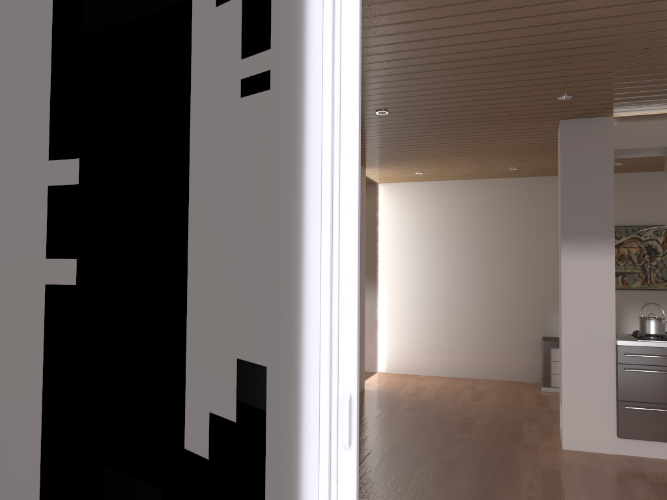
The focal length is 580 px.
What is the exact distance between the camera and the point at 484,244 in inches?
307

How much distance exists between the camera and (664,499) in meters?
3.66

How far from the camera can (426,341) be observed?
800 cm

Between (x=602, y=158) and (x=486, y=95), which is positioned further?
(x=602, y=158)

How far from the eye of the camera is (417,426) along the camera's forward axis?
17.5 feet

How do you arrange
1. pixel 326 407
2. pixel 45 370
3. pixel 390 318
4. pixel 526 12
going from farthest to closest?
pixel 390 318 > pixel 526 12 > pixel 45 370 > pixel 326 407

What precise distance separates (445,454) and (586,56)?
303cm

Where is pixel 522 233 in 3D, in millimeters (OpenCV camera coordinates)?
(2499, -220, 7654)

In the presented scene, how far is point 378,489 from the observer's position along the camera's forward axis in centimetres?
380

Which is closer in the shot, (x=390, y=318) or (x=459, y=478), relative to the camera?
(x=459, y=478)

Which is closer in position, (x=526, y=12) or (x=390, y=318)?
(x=526, y=12)

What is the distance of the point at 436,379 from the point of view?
7.68 meters

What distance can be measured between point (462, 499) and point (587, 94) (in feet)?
9.48

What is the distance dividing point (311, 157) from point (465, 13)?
61.2 inches

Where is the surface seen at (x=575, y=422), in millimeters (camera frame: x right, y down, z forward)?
(1956, 1393, 4669)

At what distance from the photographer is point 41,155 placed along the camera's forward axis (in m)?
2.12

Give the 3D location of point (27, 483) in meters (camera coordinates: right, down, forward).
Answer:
(-1.10, 0.84, 2.08)

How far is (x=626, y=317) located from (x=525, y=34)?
530cm

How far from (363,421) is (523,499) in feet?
6.82

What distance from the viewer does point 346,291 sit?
69.1 inches

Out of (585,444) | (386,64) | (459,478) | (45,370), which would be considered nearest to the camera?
(45,370)

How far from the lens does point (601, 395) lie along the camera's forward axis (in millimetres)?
4615

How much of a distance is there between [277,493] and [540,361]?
6.46 metres
